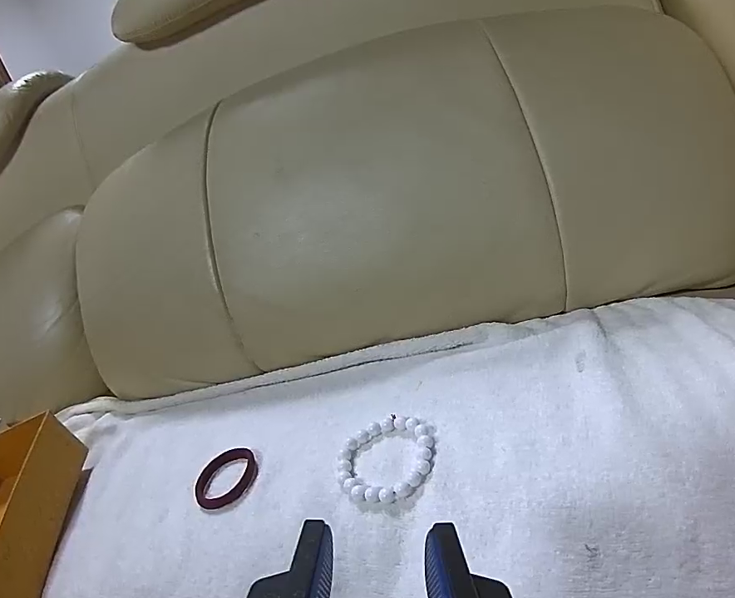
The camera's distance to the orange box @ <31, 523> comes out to 13.2 in.
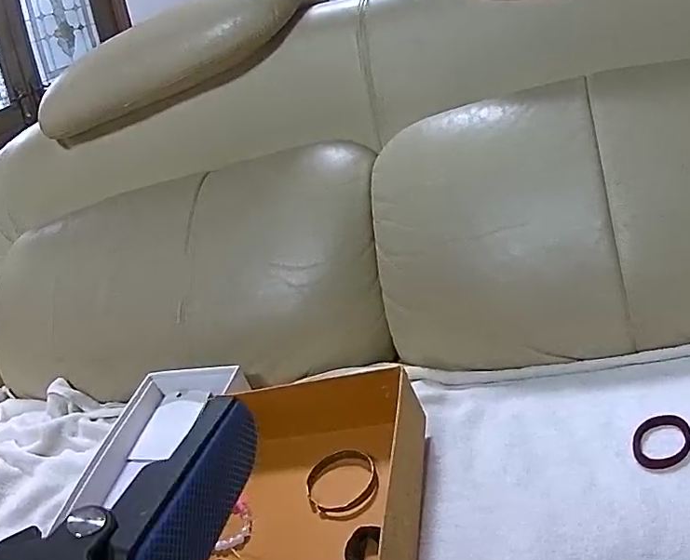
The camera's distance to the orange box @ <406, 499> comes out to 15.0 in.
